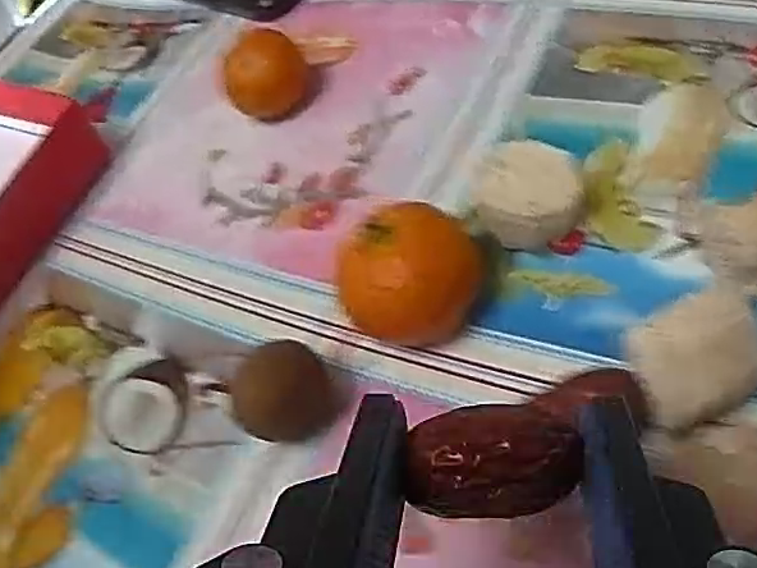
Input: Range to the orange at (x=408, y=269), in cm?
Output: 17.6 cm from the camera.
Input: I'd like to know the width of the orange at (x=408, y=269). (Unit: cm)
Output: The orange at (x=408, y=269): about 3.3 cm.
